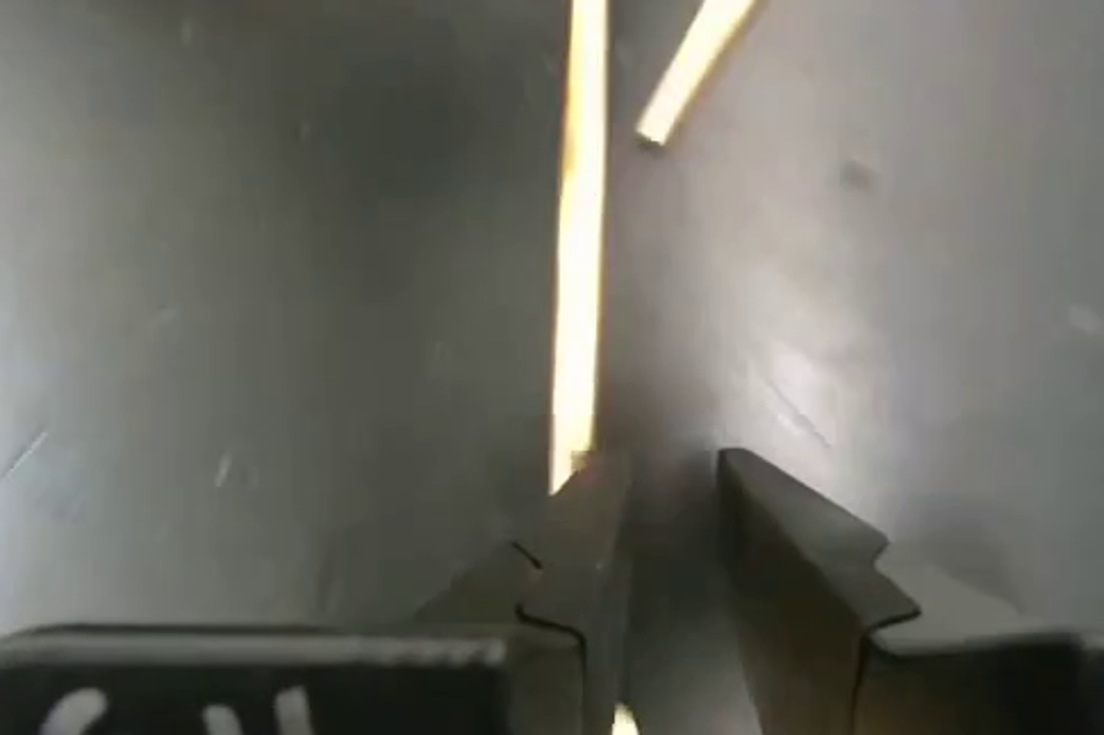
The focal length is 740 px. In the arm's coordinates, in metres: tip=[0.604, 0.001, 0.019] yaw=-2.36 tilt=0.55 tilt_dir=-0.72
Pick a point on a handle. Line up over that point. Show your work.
Handle: at (567, 433)
Going straight down, the gripper lands at: (679, 477)
Error right in the picture ≈ -0.016 m
Error up in the picture ≈ 0.006 m
Picture right, in the arm's axes = (cos(yaw), sin(yaw)) = (cos(-2.36), sin(-2.36)) = (-0.710, -0.704)
Picture up, in the arm's axes = (-sin(yaw), cos(yaw)) = (0.704, -0.710)
Move = error right × picture right + error up × picture up = -0.016 × (-0.710, -0.704) + 0.006 × (0.704, -0.710) = (0.016, 0.007) m
New position = tip + move = (0.604, 0.001) + (0.016, 0.007) = (0.620, 0.008) m
Distance to move = √(0.016² + 0.007²) = 0.017 m
Lined up already (within 0.02 m)? 0.017 < 0.02, so yes
